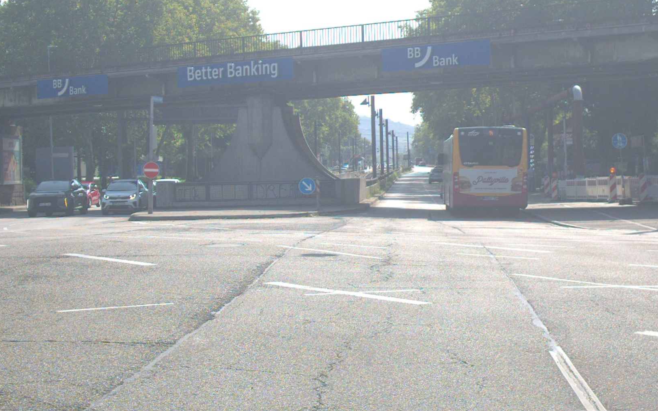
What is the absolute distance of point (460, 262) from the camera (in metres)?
20.1

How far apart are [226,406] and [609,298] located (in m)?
7.27

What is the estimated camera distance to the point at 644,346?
37.9 feet

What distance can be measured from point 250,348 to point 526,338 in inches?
95.9

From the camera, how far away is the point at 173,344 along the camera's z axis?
11.7 meters

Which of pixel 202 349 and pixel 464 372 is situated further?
pixel 202 349

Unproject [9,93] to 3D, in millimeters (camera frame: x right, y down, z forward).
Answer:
(-16495, -5729, 71531)

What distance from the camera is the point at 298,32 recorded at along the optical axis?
57839mm

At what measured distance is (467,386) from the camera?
953 cm

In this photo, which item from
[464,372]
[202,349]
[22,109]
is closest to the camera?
[464,372]

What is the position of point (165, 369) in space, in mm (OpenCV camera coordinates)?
(-1217, 1209, 10321)

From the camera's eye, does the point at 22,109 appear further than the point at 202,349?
Yes

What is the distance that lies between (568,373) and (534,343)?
154 cm

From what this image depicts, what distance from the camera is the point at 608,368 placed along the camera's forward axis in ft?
34.1

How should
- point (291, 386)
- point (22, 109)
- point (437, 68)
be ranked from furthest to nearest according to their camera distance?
point (22, 109), point (437, 68), point (291, 386)

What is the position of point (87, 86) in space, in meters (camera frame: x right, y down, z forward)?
(-11.45, -5.61, 65.68)

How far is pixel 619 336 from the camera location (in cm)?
1220

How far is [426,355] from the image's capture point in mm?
10986

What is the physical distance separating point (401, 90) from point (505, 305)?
51.1 metres

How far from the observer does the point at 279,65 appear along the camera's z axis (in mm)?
57986

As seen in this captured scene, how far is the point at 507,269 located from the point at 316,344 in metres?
7.45

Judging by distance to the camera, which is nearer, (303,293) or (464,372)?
(464,372)

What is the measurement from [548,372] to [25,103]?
63183 mm
